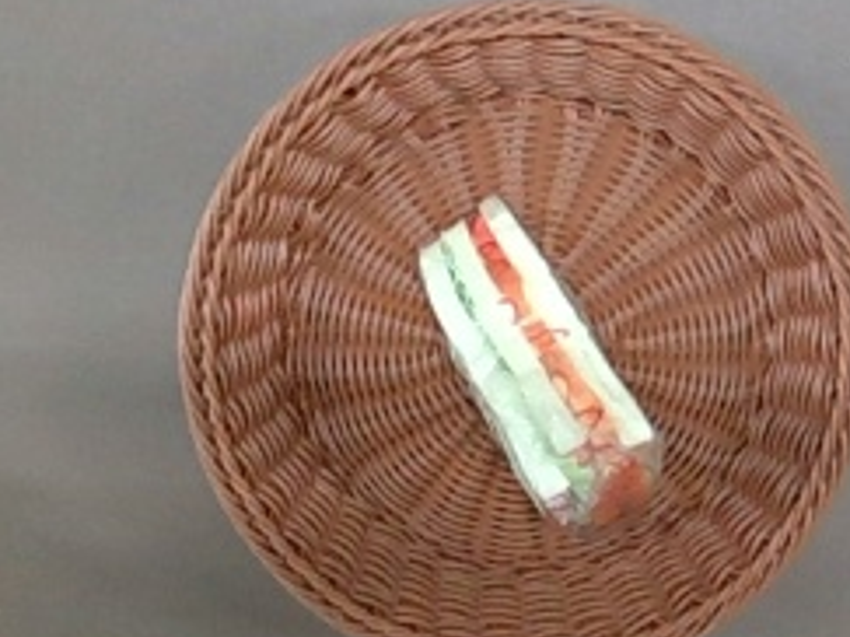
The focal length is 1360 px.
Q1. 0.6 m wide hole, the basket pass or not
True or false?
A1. True

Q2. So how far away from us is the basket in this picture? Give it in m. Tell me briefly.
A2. 0.619 m or so.

